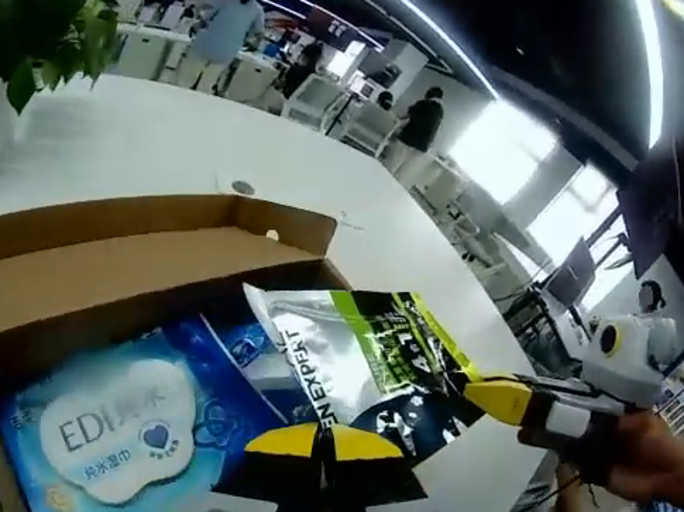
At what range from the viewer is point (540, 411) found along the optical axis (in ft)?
0.468

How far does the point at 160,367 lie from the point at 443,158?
4965mm

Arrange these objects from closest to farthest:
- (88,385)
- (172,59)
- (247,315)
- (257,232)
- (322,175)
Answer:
1. (88,385)
2. (247,315)
3. (257,232)
4. (322,175)
5. (172,59)

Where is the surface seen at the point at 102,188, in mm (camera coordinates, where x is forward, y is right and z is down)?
(281, -301, -97)

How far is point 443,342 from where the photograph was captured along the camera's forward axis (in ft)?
0.679

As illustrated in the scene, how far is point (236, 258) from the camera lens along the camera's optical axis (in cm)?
22.4

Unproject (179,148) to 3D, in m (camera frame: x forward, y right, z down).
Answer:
(0.444, -0.280, -0.197)

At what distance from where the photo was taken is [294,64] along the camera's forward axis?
230.1 cm

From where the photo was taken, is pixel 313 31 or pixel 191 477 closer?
pixel 191 477

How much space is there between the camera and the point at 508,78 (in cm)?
346.7

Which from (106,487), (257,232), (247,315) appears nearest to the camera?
(106,487)

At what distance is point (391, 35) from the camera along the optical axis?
4478mm

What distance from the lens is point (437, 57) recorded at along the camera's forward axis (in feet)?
14.291

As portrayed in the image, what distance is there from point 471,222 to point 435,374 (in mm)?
2828

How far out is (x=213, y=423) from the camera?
0.144m

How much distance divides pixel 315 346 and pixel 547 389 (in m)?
0.169

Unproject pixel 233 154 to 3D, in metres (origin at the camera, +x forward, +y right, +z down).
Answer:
(0.535, -0.209, -0.204)

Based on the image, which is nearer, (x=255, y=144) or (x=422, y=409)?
(x=422, y=409)

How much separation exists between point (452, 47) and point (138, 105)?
4552 millimetres

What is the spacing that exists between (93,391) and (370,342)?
17.0 cm

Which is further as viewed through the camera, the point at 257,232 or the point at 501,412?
the point at 257,232

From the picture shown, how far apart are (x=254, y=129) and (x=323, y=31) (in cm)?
254.1

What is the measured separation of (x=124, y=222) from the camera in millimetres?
235
